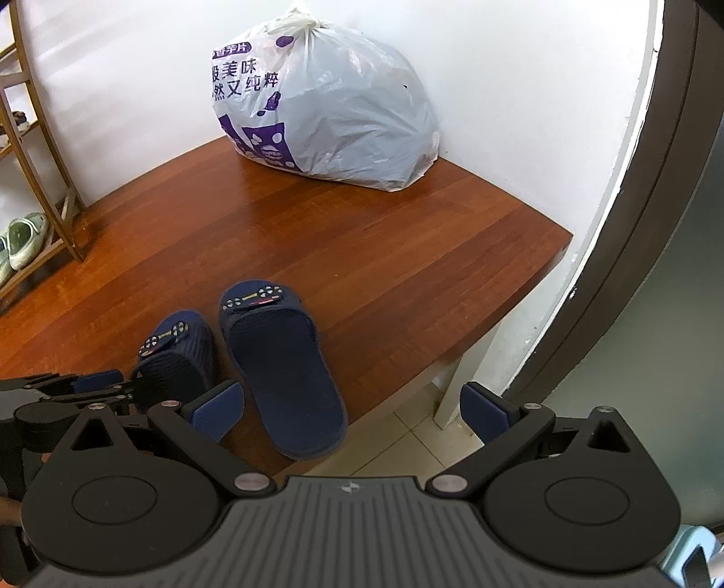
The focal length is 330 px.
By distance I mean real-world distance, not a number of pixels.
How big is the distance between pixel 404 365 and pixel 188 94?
71.2 centimetres

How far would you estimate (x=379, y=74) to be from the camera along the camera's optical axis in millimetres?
375

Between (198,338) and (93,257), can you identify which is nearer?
(198,338)

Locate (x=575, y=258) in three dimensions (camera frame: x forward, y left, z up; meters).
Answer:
(0.433, -0.343, 0.068)

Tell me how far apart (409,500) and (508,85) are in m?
0.513

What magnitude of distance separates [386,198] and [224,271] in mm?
245

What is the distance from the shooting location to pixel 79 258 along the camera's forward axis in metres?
0.434

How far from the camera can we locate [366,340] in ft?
1.052

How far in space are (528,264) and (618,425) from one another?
348mm

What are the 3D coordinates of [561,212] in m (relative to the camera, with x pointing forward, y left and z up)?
(0.412, -0.305, 0.132)

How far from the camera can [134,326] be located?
0.348 m

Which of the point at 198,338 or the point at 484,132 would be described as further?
the point at 484,132

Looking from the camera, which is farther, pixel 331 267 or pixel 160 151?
pixel 160 151

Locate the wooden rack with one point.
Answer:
(50, 139)

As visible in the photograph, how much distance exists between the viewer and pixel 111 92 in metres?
0.458

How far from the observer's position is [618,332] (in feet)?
1.676

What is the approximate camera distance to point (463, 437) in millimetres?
991

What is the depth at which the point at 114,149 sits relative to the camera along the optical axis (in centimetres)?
54.1

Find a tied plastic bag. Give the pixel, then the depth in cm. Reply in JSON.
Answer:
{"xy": [326, 109], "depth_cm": 38.3}
